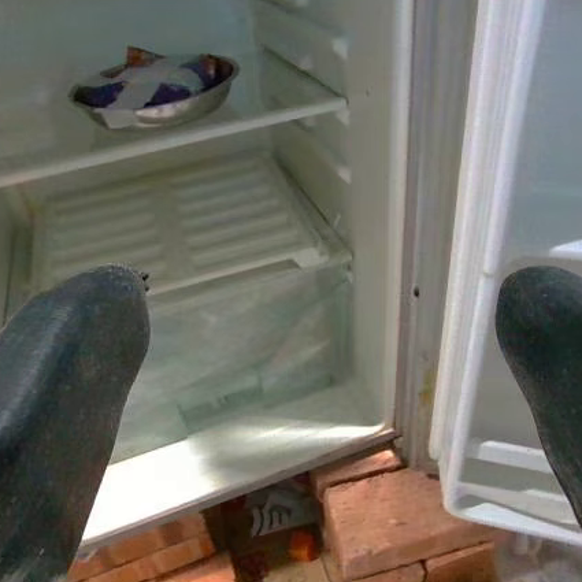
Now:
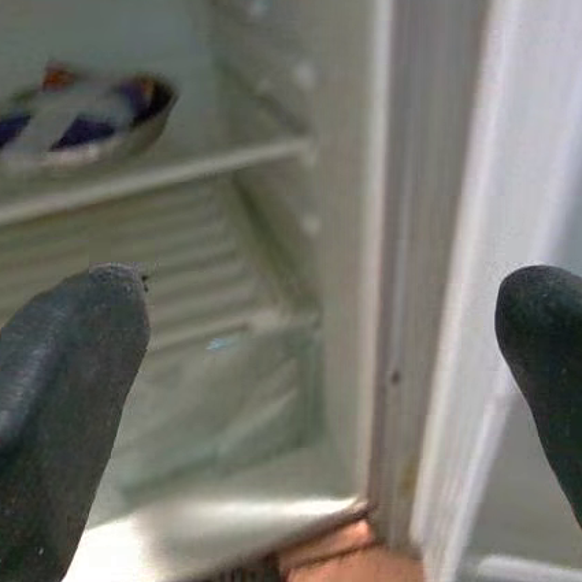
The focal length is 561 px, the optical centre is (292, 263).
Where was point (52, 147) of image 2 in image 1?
[145, 105]
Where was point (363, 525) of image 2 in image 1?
[389, 450]
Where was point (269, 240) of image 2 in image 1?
[306, 198]
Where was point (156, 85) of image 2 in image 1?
[218, 63]
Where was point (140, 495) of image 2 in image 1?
[197, 420]
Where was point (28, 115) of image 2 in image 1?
[121, 85]
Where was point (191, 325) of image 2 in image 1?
[245, 261]
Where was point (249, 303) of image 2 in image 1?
[293, 245]
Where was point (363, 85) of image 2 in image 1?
[389, 49]
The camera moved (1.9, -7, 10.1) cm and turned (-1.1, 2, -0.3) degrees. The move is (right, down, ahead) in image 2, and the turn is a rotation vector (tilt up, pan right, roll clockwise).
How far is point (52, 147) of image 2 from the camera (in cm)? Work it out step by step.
Match in image 1: (145, 105)
Lens distortion: small
With the camera's turn undone = (145, 105) rotated by (1.1, -2, 0.3) degrees = (124, 91)
Shift in x = 124 - 52 = 72 px
Pixels from centre = 124 - 292 = -168 px
Depth = (focal length · move right - pixels from centre · move ahead) / shift = (561 · 1.9 - (-168) · 10.1) / 72 = (1065.9 - (-1696.8)) / 72 = 2762.7 / 72 = 38.4 cm
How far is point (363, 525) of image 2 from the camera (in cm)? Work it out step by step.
Match in image 1: (389, 450)
Lens distortion: small
With the camera's turn undone = (389, 450) rotated by (1.1, -2, 0.3) degrees = (367, 438)
Shift in y = 438 - 525 = -87 px
Pixels from centre = 438 - 263 = 175 px
Depth = (focal length · move down - pixels from centre · move ahead) / shift = (561 · (-7) - 175 · 10.1) / (-87) = (-3927 - 1767.5) / (-87) = -5694.5 / (-87) = 65.5 cm
